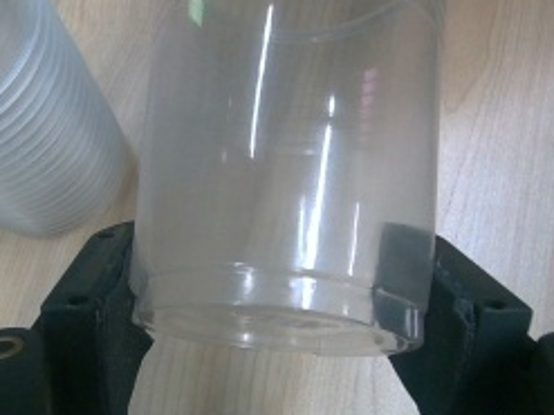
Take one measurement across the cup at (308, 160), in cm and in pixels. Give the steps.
Actual size: about 5.2 cm
Endpoints: (143, 153), (436, 167)
Size in the image = sqrt((436 - 143)^2 + (167 - 153)^2) = 293 px
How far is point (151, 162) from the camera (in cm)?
8.6
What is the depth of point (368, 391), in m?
0.184
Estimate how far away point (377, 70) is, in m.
0.077
